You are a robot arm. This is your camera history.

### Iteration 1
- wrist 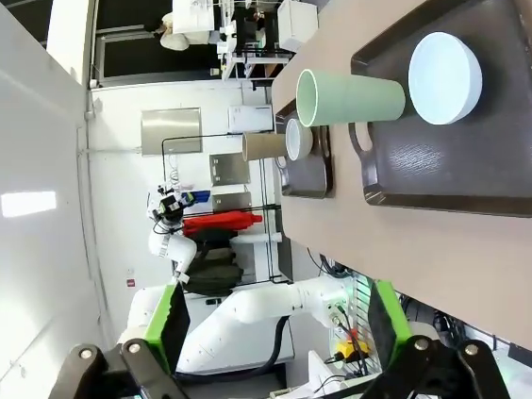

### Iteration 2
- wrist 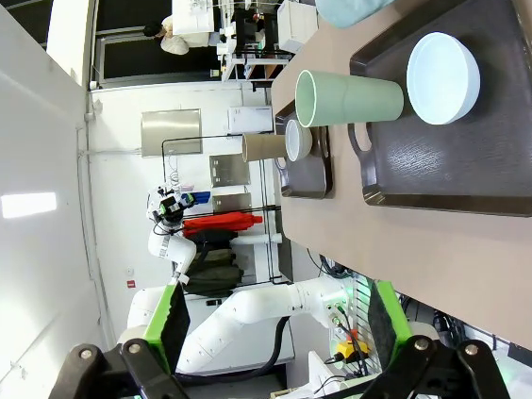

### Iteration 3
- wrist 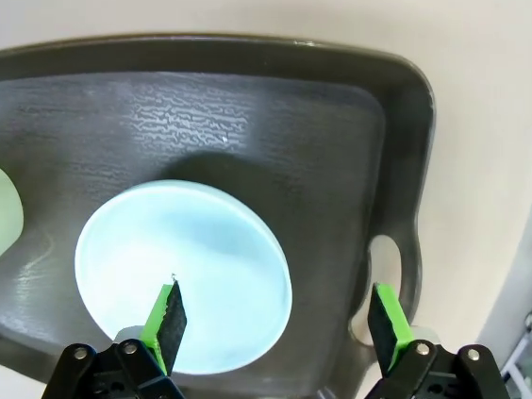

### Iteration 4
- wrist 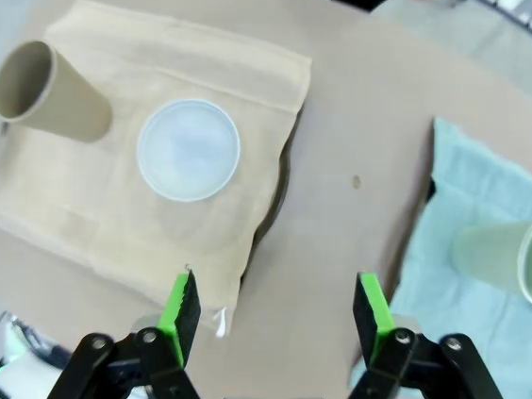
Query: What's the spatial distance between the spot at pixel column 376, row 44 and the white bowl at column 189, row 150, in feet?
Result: 0.9 feet
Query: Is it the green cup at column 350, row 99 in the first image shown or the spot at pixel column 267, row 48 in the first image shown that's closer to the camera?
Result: the green cup at column 350, row 99 in the first image shown
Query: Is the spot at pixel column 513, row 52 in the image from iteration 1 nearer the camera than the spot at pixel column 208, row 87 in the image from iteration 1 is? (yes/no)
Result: yes
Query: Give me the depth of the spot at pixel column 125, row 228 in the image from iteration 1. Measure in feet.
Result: 15.7 feet
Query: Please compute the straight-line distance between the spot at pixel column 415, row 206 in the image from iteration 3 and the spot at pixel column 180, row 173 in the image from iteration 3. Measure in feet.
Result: 0.4 feet
